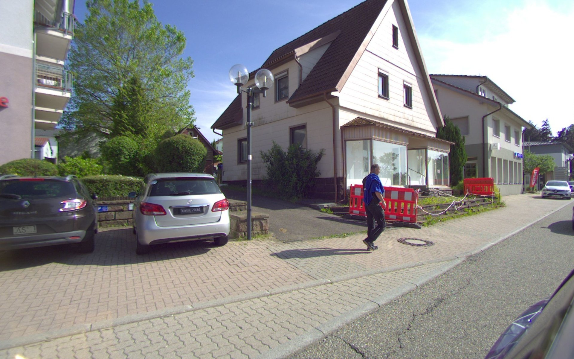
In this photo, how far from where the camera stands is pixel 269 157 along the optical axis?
13.3 meters

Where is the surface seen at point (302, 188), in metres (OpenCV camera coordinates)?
(0.80, 0.51, 12.60)

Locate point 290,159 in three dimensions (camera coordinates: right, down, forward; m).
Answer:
(0.31, -0.67, 12.37)

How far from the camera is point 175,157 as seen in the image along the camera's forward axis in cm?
1089

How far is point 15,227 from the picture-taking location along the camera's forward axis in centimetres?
460

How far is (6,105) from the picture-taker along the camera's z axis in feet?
31.9

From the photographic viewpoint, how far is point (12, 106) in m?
9.88

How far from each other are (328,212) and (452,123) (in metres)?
18.5

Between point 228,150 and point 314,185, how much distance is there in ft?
24.3

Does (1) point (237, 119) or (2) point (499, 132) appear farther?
(2) point (499, 132)

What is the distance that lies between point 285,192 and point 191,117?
65.3 feet

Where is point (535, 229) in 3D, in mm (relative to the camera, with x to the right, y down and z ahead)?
(7683, 1547, 9039)

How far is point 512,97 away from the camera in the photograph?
28.7 m

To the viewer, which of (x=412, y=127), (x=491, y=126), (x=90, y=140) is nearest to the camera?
(x=412, y=127)

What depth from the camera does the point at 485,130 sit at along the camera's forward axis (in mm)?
21652

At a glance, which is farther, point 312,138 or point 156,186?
point 312,138

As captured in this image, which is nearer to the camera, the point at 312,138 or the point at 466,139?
the point at 312,138

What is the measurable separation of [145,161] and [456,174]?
1860cm

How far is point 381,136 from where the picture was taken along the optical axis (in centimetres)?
1182

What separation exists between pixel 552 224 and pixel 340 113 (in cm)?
792

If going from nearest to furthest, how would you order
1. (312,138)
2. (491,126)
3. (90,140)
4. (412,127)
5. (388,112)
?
(312,138)
(388,112)
(412,127)
(491,126)
(90,140)

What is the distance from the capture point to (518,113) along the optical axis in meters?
23.9

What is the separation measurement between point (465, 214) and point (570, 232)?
131 inches
